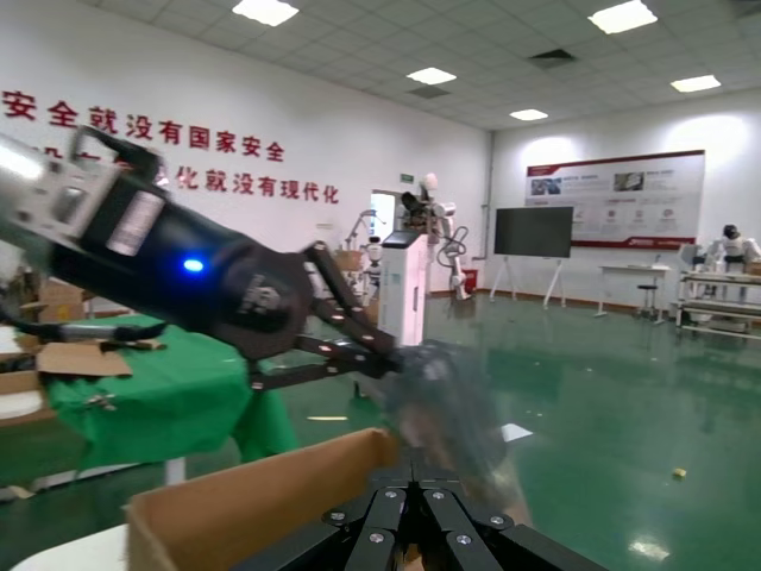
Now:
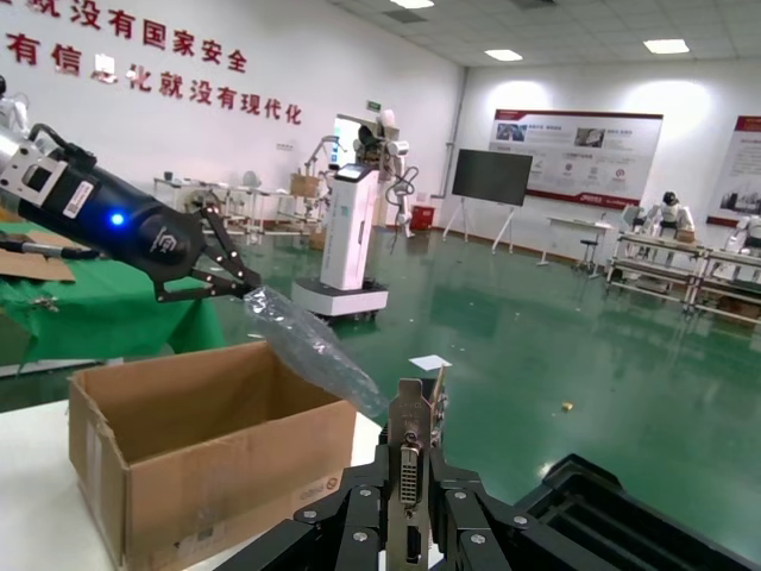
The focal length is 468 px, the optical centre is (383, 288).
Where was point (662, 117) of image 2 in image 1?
[704, 152]
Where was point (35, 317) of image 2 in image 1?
[90, 418]
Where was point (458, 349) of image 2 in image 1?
[535, 414]
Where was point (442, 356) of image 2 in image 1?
[519, 424]
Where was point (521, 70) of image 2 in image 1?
[548, 127]
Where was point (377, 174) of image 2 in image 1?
[426, 238]
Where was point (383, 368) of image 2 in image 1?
hidden
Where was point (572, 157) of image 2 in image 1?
[614, 203]
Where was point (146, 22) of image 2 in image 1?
[192, 127]
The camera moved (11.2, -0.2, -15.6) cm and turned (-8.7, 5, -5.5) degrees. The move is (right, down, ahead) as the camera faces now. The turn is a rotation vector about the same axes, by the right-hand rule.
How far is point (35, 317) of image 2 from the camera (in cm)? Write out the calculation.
In image 1: (90, 418)
Lens distortion: small
Without the rotation = (90, 418) rotated by (8.7, -5, 5.5) degrees = (30, 318)
Parallax in x = 30 - 35 = -5 px, too small to triangulate
Depth by eye ≈ 128.8 cm
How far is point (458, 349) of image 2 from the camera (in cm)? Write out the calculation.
In image 1: (535, 414)
Lens distortion: small
Without the rotation = (535, 414) rotated by (8.7, -5, 5.5) degrees = (478, 350)
Parallax in x = 478 - 458 = 20 px
Pixels from centre = 478 - 383 = 95 px
Depth = (focal length × move right - pixels from centre × move ahead) / parallax = (468 × 11.2 - 95 × (-15.6)) / 20 = (5241.6 - (-1482)) / 20 = 6723.6 / 20 = 336.2 cm
